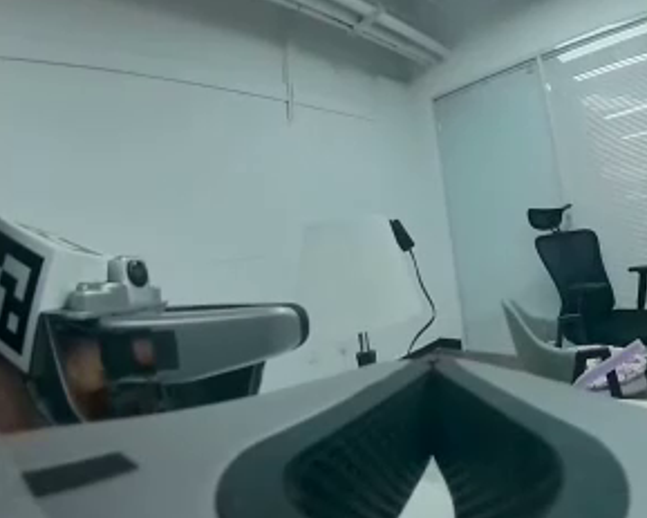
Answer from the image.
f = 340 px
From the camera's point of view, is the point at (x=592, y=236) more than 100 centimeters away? yes
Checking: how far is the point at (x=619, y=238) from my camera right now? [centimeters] 161.3 centimeters
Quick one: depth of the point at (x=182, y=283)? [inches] 80.2 inches
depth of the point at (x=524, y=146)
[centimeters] 209.4 centimeters
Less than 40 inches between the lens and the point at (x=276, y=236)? no
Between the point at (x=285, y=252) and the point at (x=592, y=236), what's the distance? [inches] 79.7 inches
